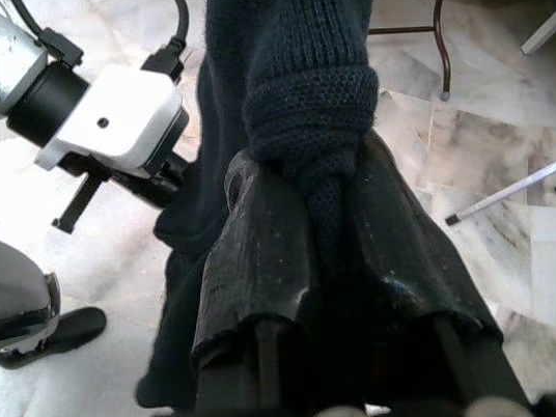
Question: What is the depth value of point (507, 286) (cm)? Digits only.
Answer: 109.4

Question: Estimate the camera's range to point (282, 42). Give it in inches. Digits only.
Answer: 2.8

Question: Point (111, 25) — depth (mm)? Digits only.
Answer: 1137

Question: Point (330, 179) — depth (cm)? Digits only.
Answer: 6.7

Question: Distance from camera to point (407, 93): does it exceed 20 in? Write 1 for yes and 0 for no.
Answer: 1

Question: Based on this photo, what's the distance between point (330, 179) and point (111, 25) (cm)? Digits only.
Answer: 127.6

